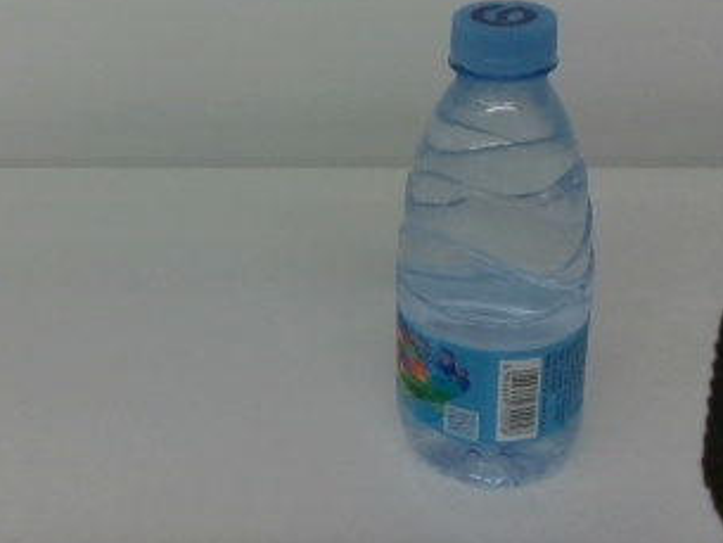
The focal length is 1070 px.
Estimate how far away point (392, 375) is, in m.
0.447
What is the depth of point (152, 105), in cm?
67.2
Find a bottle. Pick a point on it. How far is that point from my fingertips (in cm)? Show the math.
Where the fingertips would meet: pixel (337, 428), depth ≈ 11.9 cm
Bottle: pixel (506, 276), depth ≈ 33.9 cm
Forward = object depth − fingertip depth = 33.9 − 11.9 = 22.0 cm
Right of the fingertips ≈ 6.6 cm
Down from the fingertips ≈ 1.0 cm
Distance = √(forward² + right² + down²) = √(22.0² + 6.6² + 1.0²) = 23.0 cm
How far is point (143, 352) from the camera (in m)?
0.462
